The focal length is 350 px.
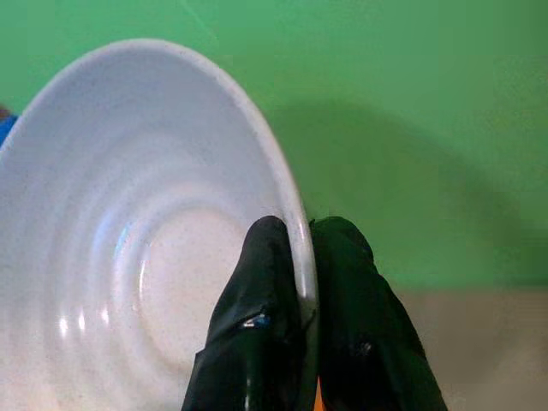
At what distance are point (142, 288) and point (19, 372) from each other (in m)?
0.07

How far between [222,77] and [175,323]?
0.10 m

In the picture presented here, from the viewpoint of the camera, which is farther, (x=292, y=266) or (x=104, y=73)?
(x=104, y=73)

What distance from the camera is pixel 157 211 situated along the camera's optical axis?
0.15 m

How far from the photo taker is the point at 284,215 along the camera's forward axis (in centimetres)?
7.3

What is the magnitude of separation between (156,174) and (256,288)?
9.9 centimetres

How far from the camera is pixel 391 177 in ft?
0.53

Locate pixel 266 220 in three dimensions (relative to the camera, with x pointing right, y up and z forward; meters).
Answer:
(-0.002, -0.004, 0.084)

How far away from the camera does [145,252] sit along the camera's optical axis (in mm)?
154

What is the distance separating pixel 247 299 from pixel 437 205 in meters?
0.13

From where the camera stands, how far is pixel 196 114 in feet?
0.39

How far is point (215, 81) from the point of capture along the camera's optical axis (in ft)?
0.29

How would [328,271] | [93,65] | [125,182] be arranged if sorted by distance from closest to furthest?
1. [328,271]
2. [93,65]
3. [125,182]

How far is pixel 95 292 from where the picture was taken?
0.531 ft

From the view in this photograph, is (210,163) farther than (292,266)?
Yes

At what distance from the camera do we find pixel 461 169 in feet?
0.47

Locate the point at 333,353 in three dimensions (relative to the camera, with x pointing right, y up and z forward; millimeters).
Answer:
(10, -27, 62)

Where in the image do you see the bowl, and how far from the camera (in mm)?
(146, 257), 153 mm
